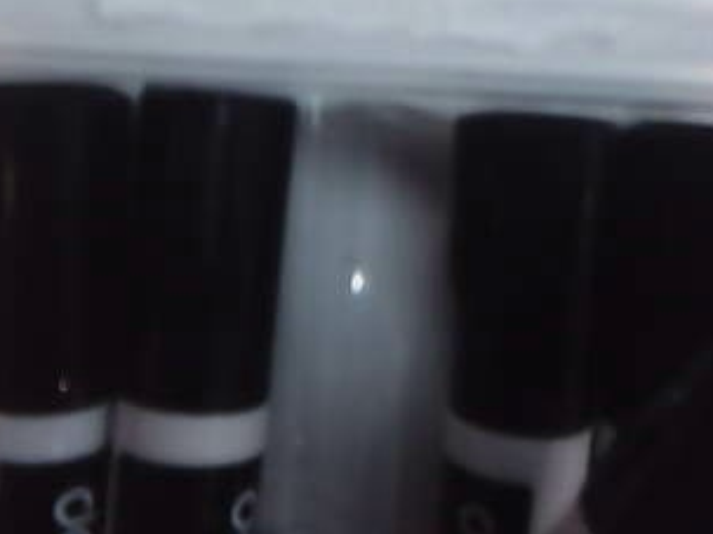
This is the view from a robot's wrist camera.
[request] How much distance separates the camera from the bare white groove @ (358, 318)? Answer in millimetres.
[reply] I'd say 121 millimetres.
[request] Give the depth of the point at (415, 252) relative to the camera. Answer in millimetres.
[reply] Estimated at 120 millimetres.
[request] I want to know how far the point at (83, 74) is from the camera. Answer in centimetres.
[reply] Roughly 11.7 centimetres.
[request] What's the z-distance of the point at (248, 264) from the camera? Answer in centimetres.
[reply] Estimated at 10.4 centimetres.
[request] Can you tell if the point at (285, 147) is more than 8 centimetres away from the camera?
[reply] Yes.
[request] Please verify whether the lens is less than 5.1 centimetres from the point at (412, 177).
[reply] No.
